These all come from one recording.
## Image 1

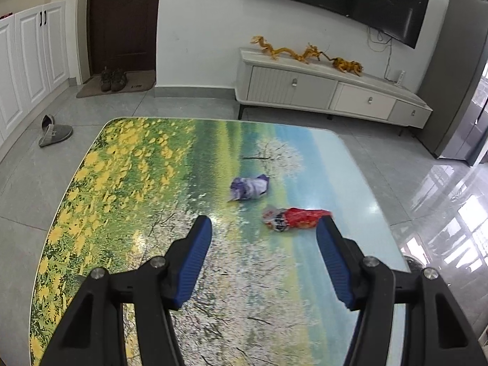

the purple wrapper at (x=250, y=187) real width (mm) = 35
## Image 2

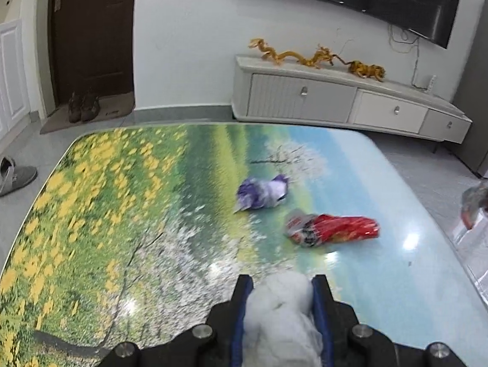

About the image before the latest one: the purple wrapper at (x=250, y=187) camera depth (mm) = 323
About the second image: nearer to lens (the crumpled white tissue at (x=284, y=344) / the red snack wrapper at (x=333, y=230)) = crumpled white tissue
